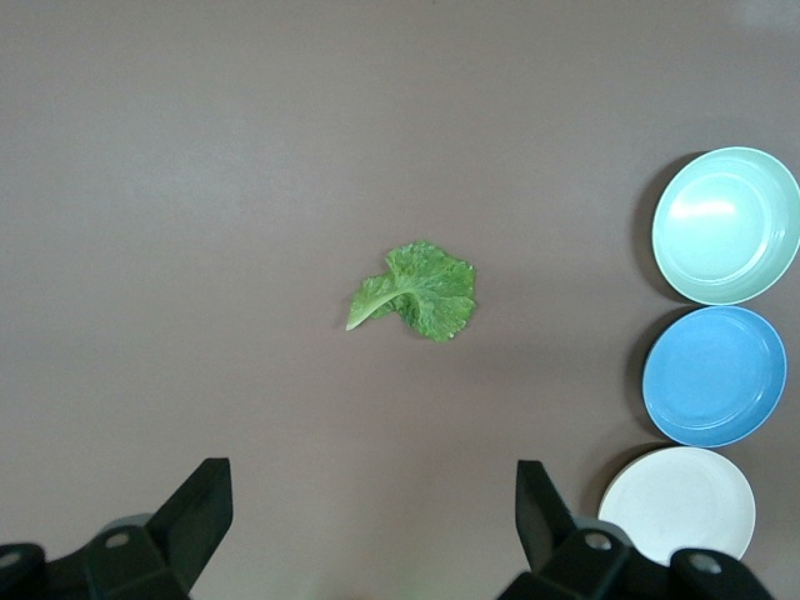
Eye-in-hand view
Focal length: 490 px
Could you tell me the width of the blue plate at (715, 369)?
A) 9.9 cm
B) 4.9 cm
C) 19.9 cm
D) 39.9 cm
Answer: C
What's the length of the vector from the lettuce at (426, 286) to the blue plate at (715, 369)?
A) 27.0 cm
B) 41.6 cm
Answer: B
